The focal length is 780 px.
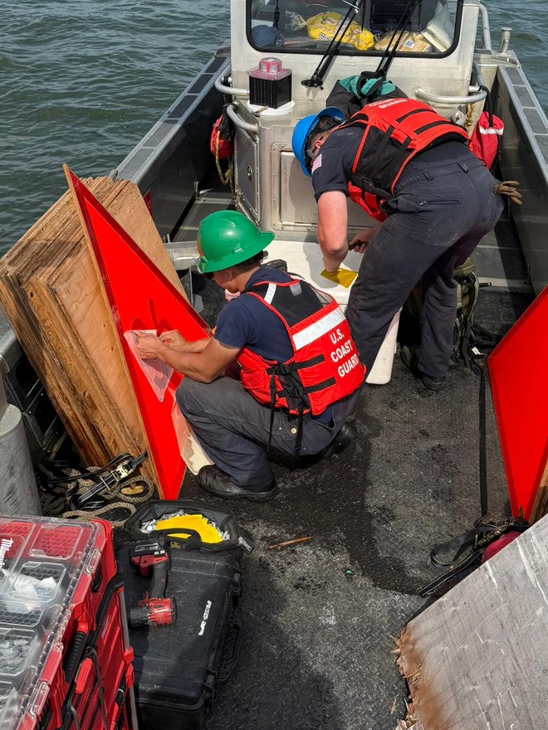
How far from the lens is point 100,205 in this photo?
3527 millimetres

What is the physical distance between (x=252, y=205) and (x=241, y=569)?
9.45ft

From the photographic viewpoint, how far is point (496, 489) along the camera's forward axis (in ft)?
12.2

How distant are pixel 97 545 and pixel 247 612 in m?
1.22

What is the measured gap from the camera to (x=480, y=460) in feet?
12.7

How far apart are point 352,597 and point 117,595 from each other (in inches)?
48.7

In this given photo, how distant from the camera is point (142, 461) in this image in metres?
3.55

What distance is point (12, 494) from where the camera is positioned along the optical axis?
2.81 meters

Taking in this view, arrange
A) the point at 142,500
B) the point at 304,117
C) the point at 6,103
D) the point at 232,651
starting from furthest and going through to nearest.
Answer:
1. the point at 6,103
2. the point at 304,117
3. the point at 142,500
4. the point at 232,651

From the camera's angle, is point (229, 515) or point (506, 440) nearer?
point (229, 515)

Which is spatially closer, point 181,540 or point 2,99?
point 181,540

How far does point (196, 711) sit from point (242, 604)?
60cm

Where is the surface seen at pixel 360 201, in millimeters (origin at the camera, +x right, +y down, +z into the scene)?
(461, -867, 4073)

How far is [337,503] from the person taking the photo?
12.0ft

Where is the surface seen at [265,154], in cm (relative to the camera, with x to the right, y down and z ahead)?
(-6, -135, 492)

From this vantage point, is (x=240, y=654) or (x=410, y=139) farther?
(x=410, y=139)

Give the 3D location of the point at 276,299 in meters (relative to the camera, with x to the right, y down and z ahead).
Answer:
(0.01, -0.28, 3.27)

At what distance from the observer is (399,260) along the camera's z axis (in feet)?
12.5

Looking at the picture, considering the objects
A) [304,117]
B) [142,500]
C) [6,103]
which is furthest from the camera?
[6,103]

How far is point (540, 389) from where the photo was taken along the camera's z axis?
3.60 m

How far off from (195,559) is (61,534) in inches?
36.1

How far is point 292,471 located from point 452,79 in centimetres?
286

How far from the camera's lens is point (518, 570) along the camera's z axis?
259 cm
